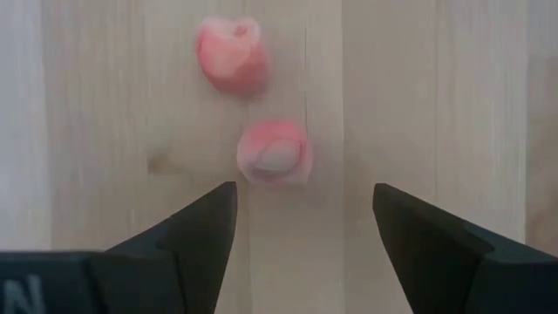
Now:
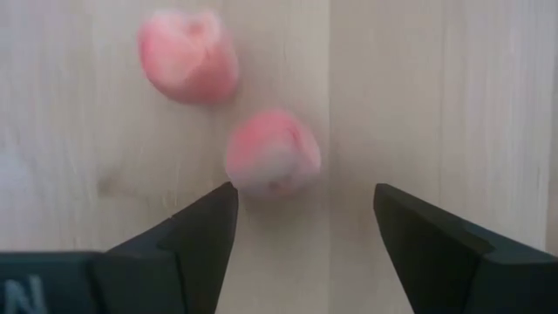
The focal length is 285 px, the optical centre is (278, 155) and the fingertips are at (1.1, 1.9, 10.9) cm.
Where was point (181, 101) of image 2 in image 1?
[226, 90]
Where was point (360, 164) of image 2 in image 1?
[366, 159]
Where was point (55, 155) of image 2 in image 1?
[113, 137]
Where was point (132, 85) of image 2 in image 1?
[180, 78]
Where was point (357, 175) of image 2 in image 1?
[364, 169]
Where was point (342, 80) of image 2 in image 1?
[352, 81]
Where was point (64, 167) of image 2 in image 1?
[120, 147]
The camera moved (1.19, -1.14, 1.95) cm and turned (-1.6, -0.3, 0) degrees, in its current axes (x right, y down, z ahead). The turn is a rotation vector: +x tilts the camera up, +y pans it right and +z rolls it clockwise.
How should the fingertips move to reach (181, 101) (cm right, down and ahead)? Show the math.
Same point in image 1: (226, 90)
Lens distortion: small
Without the rotation = (226, 90) rotated by (1.6, 0.3, 0) degrees = (227, 82)
Disparity in x = 227 - 181 = 46 px
Pixels from centre = 227 - 278 = -51 px
Depth = (focal length · move right - pixels from centre · move ahead) / disparity = (285 · 1.19 - (-51) · 1.95) / 46 = (339.15 - (-99.45)) / 46 = 438.6 / 46 = 9.5 cm
Right of the camera = (x - centre x) · depth / focal length = (181 - 278) · 9.5 / 285 = -3.2 cm
Down from the camera = (y - centre y) · depth / focal length = (101 - 155) · 9.5 / 285 = -1.8 cm
Offset = (right, down, depth) - fingertips = (-3.2, -1.8, 9.5) - (1.1, 1.9, 10.9) = (-4.3, -3.7, -1.4) cm
If I closed now, would that point be between the fingertips? no
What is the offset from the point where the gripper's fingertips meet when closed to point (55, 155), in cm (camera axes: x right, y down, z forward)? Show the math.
Same point in image 1: (113, 137)
Lens distortion: small
Without the rotation = (113, 137) rotated by (1.6, 0.3, 0) degrees = (115, 129)
Disparity in x = 115 - 55 = 60 px
Pixels from centre = 115 - 278 = -163 px
Depth = (focal length · move right - pixels from centre · move ahead) / disparity = (285 · 1.19 - (-163) · 1.95) / 60 = (339.15 - (-317.85)) / 60 = 657 / 60 = 10.9 cm
Right of the camera = (x - centre x) · depth / focal length = (55 - 278) · 10.9 / 285 = -8.5 cm
Down from the camera = (y - centre y) · depth / focal length = (155 - 155) · 10.9 / 285 = 0.0 cm
Offset = (right, down, depth) - fingertips = (-8.5, 0.0, 10.9) - (1.1, 1.9, 10.9) = (-9.6, -1.9, 0.0) cm
If I closed now, would that point be between the fingertips? no
